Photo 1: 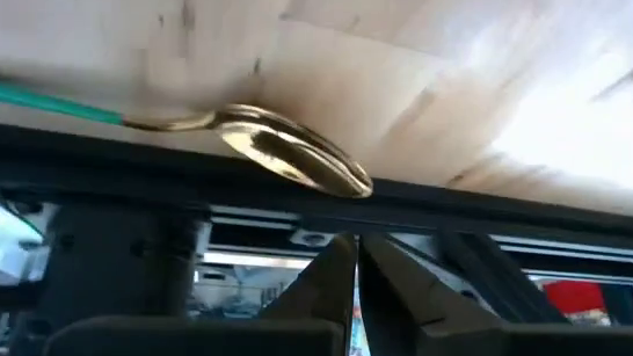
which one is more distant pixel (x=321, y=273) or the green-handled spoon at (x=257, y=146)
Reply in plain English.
Checking pixel (x=321, y=273) against the green-handled spoon at (x=257, y=146), the farther from the camera turns out to be the green-handled spoon at (x=257, y=146).

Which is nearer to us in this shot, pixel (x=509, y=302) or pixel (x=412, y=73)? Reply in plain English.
Between pixel (x=509, y=302) and pixel (x=412, y=73), the lens is nearest to pixel (x=412, y=73).

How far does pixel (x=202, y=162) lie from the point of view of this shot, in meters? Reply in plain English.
From where the picture was taken, pixel (x=202, y=162) is about 0.143m away.

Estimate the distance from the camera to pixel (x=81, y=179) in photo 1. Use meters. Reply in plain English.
The estimated depth of pixel (x=81, y=179) in photo 1 from the camera is 0.130m.

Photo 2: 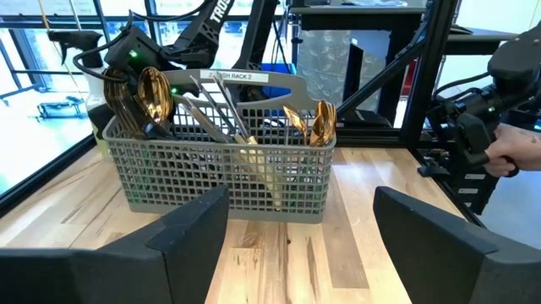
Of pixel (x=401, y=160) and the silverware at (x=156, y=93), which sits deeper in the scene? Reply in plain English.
Depth comparison of pixel (x=401, y=160) and the silverware at (x=156, y=93): the farther is pixel (x=401, y=160).

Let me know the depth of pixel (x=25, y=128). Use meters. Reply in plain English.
Measured from the camera, pixel (x=25, y=128) is 2.433m away.

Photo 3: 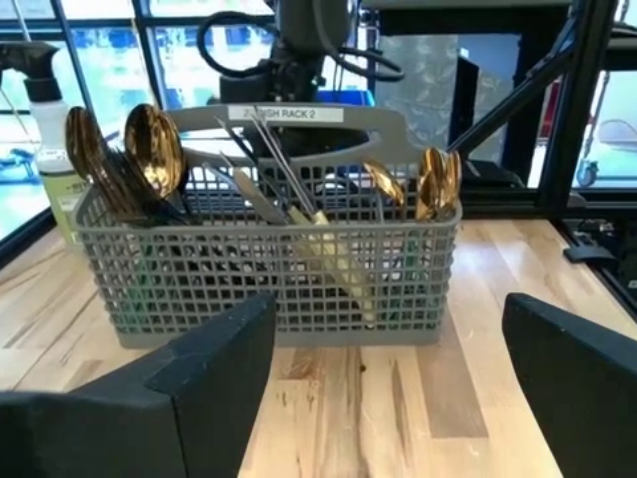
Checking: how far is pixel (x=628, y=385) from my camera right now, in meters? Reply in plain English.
The camera is separated from pixel (x=628, y=385) by 0.061m.

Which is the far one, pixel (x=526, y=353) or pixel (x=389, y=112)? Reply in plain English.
Between pixel (x=526, y=353) and pixel (x=389, y=112), the more distant from the lens is pixel (x=389, y=112).

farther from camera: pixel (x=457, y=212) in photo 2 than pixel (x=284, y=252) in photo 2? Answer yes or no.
Yes.

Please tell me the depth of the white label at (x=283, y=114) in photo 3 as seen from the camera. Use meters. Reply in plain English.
The distance from the camera to the white label at (x=283, y=114) in photo 3 is 0.387m.

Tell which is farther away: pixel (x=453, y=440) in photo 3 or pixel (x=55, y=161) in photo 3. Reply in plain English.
Comparing how far pixel (x=453, y=440) in photo 3 and pixel (x=55, y=161) in photo 3 are from the camera, the farther is pixel (x=55, y=161) in photo 3.

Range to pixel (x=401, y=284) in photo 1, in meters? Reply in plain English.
Judging by eye, pixel (x=401, y=284) in photo 1 is 0.070m from the camera.

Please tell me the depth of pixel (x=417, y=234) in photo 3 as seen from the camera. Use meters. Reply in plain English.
Pixel (x=417, y=234) in photo 3 lies at roughly 0.347m from the camera.

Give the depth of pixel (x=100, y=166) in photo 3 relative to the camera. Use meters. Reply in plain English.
The estimated depth of pixel (x=100, y=166) in photo 3 from the camera is 0.350m.

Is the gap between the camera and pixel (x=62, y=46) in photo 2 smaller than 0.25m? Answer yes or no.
No.

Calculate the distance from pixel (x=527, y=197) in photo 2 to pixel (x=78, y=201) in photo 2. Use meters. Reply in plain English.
A string stretched from pixel (x=527, y=197) in photo 2 to pixel (x=78, y=201) in photo 2 would measure 2.019m.

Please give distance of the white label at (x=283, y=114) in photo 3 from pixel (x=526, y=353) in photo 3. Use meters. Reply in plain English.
Between the white label at (x=283, y=114) in photo 3 and pixel (x=526, y=353) in photo 3, the distance is 0.335m.

